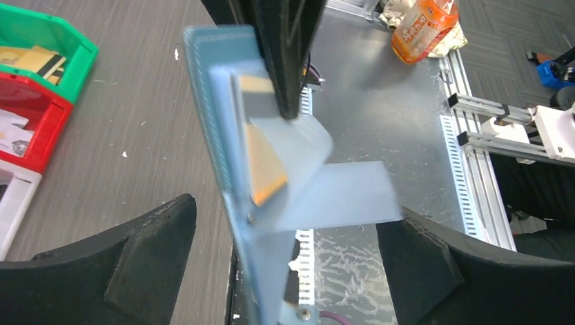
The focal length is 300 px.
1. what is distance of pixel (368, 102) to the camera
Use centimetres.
68.5
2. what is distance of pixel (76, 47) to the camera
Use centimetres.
50.3
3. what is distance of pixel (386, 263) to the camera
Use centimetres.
12.7
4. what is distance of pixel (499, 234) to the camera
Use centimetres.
63.5
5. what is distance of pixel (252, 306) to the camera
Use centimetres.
13.6
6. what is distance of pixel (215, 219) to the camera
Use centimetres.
48.6
